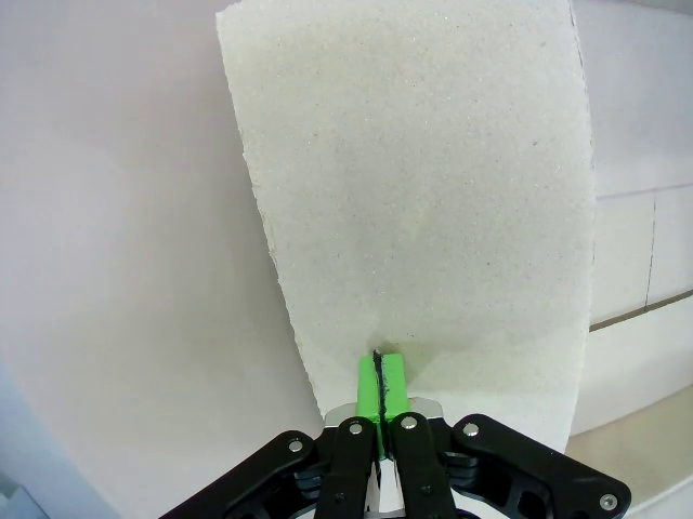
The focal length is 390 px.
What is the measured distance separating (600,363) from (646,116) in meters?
0.19

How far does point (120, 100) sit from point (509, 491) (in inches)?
10.45

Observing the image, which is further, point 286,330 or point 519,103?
point 286,330

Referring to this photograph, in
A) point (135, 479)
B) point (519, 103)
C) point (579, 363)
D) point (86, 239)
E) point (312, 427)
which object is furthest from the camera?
point (135, 479)

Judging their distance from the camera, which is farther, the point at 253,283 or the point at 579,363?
the point at 253,283

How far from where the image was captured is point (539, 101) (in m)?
0.10

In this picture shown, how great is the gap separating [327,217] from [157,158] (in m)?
0.14

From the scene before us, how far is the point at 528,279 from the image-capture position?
12.7 cm

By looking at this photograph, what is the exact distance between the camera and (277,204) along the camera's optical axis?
132 mm

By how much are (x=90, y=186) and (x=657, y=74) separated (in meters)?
0.38

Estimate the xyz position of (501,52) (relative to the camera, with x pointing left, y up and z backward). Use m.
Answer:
(-0.048, 0.064, -0.100)

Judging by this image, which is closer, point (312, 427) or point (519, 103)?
point (519, 103)

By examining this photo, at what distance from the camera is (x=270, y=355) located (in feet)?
0.85

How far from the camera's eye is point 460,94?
0.353 feet

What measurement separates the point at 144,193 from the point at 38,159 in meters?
0.10

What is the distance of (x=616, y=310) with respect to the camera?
0.24m

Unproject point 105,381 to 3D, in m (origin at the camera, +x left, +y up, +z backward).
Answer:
(0.203, -0.100, -0.281)

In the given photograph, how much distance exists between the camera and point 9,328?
0.27 meters

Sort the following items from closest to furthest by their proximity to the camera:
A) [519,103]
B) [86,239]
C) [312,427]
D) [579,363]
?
[519,103] → [579,363] → [86,239] → [312,427]

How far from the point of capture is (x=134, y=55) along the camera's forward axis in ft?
0.62

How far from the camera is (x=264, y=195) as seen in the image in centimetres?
13.2

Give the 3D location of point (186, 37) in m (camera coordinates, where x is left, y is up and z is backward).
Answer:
(0.089, 0.129, -0.185)

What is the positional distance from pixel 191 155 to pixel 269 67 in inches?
4.64
